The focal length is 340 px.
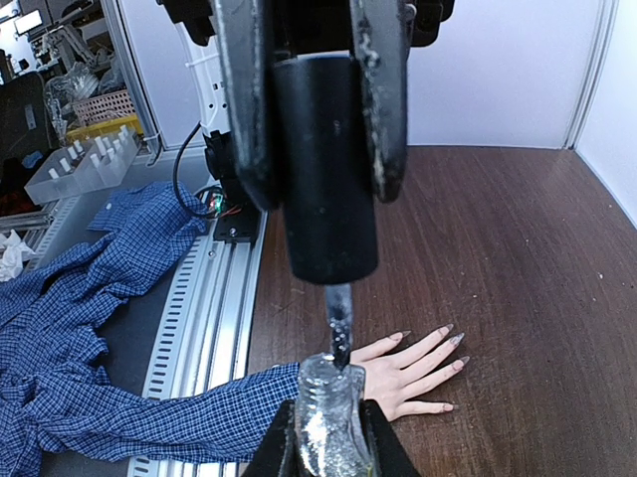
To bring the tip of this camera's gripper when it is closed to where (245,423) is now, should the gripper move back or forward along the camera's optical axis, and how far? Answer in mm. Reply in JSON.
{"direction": "forward", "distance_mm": 179}

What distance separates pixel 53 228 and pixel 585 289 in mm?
987

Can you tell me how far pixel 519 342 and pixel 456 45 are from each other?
1.790 feet

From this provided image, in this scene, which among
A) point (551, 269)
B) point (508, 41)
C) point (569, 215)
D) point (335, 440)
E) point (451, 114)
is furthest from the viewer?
point (451, 114)

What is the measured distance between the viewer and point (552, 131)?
2.212 ft

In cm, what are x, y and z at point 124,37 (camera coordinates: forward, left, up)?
(50.8, 39.3, 39.5)

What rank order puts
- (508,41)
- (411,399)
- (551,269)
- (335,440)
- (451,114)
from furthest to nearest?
(451,114) → (508,41) → (551,269) → (411,399) → (335,440)

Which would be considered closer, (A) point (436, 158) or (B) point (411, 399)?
(B) point (411, 399)

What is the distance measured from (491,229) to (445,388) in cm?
27.2

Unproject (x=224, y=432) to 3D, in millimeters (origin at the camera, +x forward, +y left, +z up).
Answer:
(269, 92, -183)

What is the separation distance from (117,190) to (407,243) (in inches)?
23.08

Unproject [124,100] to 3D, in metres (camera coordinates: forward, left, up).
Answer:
(0.696, 0.494, 0.338)

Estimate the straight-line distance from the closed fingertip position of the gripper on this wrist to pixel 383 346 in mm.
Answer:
277

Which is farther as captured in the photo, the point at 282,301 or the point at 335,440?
the point at 282,301

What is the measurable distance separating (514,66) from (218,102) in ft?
1.958

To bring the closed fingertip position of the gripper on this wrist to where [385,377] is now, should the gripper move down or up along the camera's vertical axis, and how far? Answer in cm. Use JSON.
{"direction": "down", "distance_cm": 8.8}

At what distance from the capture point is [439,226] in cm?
50.1

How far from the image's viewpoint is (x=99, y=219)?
54.8 cm

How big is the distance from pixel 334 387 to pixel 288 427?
15mm

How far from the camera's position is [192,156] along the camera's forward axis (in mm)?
684

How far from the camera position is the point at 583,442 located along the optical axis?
10.00 inches

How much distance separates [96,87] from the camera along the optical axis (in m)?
0.725

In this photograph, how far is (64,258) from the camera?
1.483ft

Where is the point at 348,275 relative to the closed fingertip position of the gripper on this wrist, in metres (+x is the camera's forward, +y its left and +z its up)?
(-0.039, -0.002, 0.048)

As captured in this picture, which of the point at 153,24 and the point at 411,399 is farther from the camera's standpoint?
the point at 153,24

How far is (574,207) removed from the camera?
20.22 inches

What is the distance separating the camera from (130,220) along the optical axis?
17.57 inches
